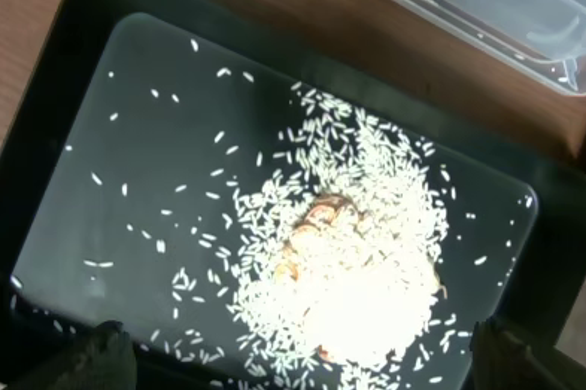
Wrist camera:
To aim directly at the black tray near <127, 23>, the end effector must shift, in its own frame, up.
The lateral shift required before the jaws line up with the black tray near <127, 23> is 8cm to the left.
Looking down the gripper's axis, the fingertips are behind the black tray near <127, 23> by 18cm.
